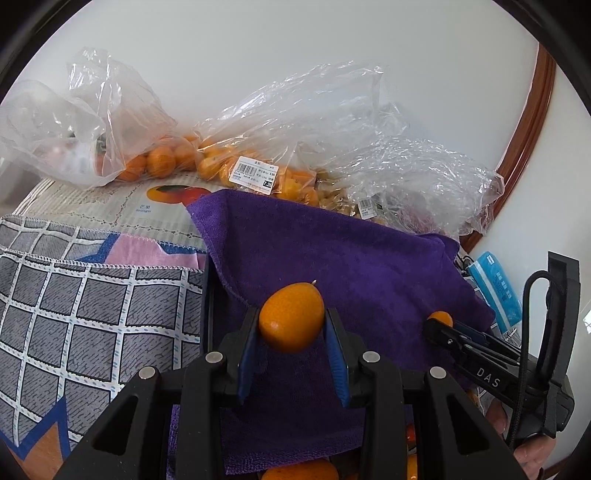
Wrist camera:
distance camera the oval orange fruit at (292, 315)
0.102 meters

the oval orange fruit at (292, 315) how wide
0.036 meters

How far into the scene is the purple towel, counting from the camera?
0.240 meters

